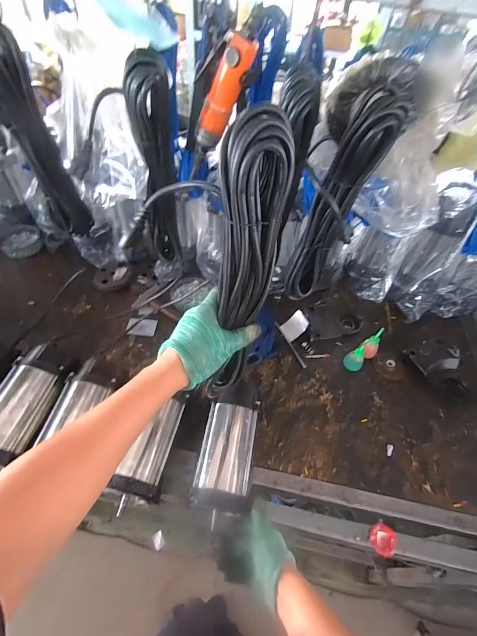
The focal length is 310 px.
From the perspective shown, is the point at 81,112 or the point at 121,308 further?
the point at 121,308

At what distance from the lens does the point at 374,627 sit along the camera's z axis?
1.17 m

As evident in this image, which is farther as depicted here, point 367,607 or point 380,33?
point 367,607

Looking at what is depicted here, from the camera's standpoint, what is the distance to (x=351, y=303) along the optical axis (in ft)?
3.45

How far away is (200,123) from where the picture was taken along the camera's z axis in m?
0.45

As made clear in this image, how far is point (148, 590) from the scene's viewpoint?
122.0 cm

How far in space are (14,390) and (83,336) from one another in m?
0.23

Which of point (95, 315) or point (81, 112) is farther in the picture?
point (95, 315)

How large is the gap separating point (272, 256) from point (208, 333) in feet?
0.40

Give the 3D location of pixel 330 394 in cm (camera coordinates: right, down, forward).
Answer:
(24.5, 20.5, 82.7)

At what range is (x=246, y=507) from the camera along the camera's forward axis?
0.56m

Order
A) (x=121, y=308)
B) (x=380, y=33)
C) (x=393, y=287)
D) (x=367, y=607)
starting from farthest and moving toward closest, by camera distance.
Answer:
(x=367, y=607), (x=393, y=287), (x=121, y=308), (x=380, y=33)

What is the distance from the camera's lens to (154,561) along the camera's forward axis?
1.28 meters

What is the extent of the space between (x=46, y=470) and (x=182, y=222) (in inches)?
31.70

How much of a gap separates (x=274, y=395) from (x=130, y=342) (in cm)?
43.4

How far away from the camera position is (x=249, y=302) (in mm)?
392

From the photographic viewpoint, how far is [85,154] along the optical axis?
0.50 meters

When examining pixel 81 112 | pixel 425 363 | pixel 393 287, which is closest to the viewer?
pixel 81 112

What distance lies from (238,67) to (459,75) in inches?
11.35

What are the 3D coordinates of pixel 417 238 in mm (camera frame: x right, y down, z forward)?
(538, -238, 929)

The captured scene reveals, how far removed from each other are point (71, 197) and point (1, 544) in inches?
23.55

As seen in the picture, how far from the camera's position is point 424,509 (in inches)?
25.43

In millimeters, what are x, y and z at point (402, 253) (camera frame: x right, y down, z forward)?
(515, -201, 971)
